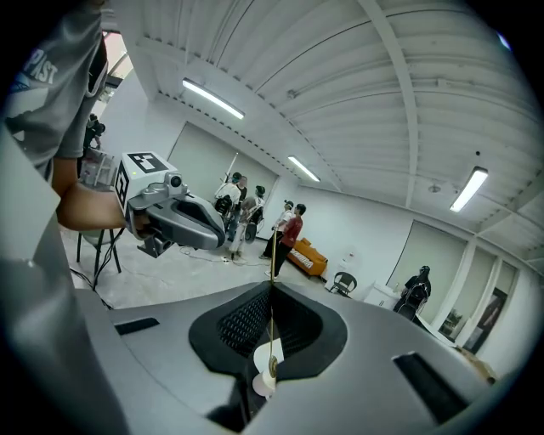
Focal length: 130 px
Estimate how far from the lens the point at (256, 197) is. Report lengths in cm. 255.3 cm
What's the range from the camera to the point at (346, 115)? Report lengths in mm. 1255 mm
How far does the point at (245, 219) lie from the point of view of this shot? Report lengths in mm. 2500 mm
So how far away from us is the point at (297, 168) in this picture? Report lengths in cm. 389.4 cm
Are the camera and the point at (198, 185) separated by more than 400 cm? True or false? false
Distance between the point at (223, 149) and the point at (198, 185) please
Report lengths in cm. 123.9 cm
